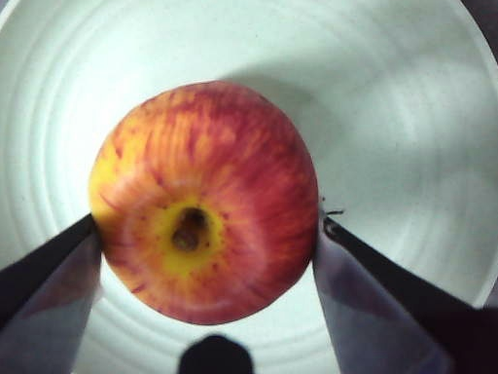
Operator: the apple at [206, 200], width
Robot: Approx. 0.058 meters.
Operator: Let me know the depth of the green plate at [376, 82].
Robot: Approx. 0.163 meters.
